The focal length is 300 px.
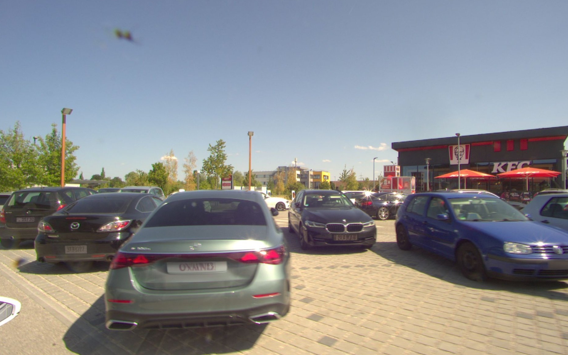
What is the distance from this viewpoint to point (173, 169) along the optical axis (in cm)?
5923

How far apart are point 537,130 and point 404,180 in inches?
468

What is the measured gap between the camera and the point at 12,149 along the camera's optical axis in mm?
17290

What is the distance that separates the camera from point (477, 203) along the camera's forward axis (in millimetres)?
6005

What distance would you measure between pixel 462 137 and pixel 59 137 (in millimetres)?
33484

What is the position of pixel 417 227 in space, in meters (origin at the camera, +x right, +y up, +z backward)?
(3.02, -1.08, -6.76)

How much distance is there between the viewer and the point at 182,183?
59.3 m

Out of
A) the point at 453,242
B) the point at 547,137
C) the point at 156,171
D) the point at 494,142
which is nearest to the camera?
the point at 453,242

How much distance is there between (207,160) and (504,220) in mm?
25351

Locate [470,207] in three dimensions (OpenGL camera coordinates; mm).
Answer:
(4142, -633, -6625)

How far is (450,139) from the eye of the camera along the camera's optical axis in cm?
3053

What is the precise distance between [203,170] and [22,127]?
13.5 metres

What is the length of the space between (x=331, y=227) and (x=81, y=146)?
1897 centimetres

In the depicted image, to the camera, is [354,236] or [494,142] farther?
[494,142]

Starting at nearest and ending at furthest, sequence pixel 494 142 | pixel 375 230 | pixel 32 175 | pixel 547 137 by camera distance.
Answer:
pixel 375 230, pixel 32 175, pixel 547 137, pixel 494 142

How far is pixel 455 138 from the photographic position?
3026 centimetres

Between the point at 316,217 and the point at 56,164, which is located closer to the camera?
the point at 316,217

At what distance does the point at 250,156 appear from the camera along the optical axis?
24579 mm

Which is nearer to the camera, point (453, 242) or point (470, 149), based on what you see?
point (453, 242)

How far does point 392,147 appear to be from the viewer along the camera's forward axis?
34.1 metres

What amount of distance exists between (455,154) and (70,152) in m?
33.7

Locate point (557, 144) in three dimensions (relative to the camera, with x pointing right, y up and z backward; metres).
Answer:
(24.25, 2.85, -26.54)

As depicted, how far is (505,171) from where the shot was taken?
2877cm
